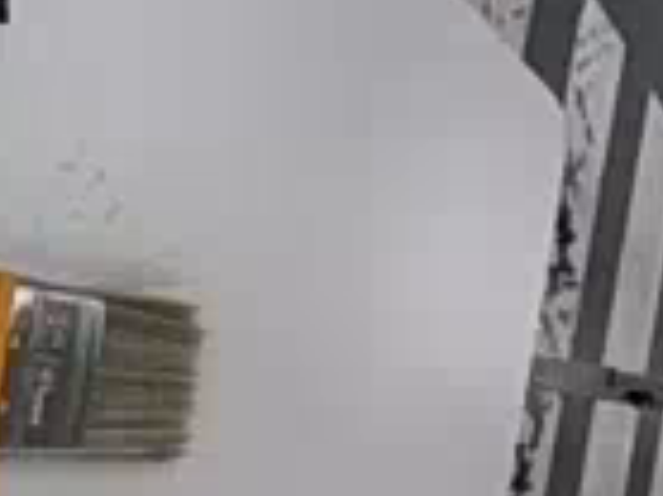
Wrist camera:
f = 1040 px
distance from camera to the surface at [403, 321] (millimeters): 488
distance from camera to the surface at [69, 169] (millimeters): 307
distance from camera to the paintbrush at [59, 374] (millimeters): 286
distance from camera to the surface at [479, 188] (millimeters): 545
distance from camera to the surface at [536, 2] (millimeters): 2439
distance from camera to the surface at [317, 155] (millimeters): 414
